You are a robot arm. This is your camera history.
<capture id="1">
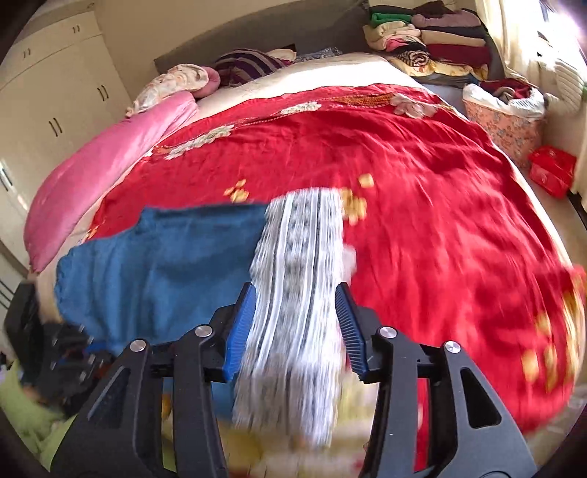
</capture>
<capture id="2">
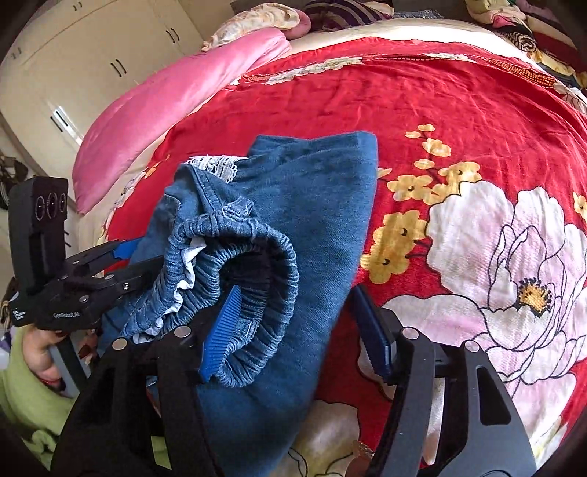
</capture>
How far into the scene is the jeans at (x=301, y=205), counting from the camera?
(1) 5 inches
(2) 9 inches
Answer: (1)
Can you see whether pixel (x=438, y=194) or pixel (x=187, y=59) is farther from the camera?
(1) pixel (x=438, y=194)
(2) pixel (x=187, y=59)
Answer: (2)
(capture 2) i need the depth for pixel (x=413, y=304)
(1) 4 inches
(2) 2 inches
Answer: (1)
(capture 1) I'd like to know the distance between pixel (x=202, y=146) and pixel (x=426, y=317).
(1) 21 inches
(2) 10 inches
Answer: (1)
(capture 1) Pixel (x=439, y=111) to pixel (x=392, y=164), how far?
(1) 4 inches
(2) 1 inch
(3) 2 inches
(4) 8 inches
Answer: (4)
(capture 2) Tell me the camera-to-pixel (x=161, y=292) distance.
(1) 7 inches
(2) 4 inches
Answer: (2)
